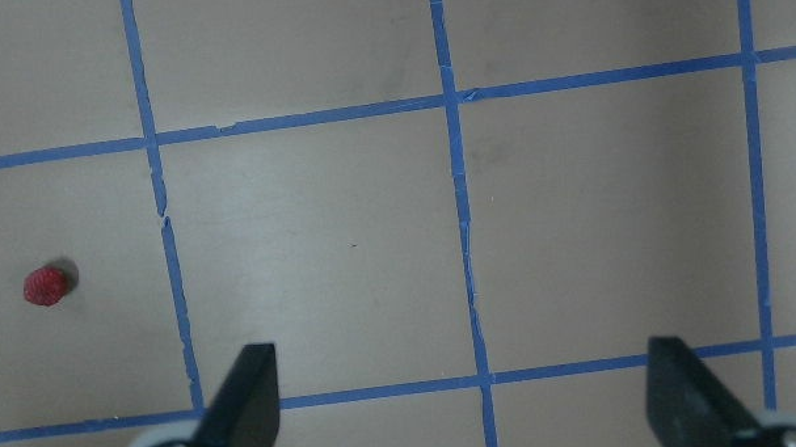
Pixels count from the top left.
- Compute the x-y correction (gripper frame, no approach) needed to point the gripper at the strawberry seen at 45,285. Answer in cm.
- left 31cm / down 9cm
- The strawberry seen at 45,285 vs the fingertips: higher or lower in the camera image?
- higher
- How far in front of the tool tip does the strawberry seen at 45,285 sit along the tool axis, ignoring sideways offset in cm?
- about 31cm
